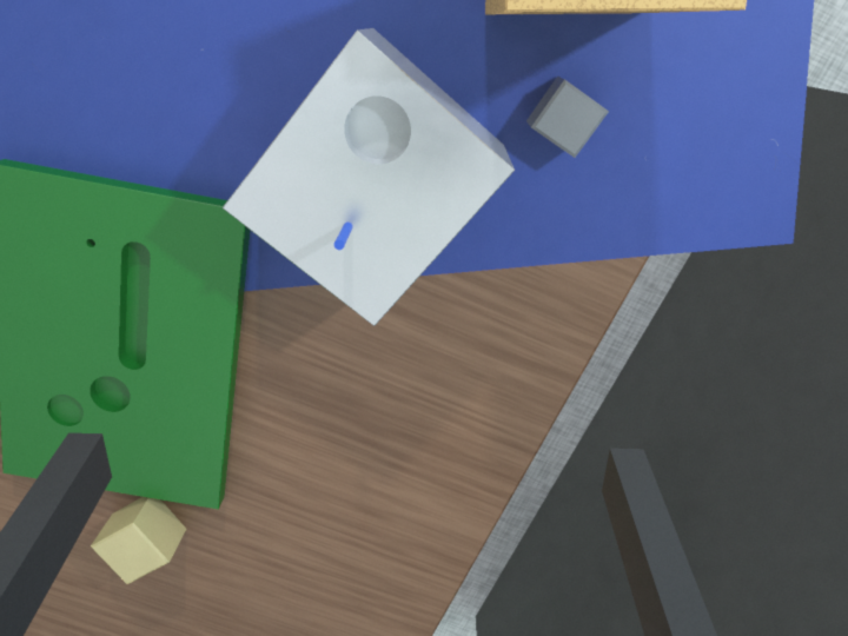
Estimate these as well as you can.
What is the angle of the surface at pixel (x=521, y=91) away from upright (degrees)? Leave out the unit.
90
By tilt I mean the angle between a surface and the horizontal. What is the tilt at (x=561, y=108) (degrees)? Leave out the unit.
0
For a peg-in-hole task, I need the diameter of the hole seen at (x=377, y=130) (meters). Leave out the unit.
0.03
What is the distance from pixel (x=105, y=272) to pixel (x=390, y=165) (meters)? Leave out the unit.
0.18
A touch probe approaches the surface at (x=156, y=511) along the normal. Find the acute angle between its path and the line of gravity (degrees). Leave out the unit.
90
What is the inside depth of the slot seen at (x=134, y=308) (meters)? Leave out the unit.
0.01
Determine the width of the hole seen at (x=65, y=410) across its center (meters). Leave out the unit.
0.02
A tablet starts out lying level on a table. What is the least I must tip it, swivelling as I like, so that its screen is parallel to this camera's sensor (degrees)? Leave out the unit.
22
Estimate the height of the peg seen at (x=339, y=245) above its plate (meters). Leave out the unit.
0.03
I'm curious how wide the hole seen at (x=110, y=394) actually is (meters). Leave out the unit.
0.02
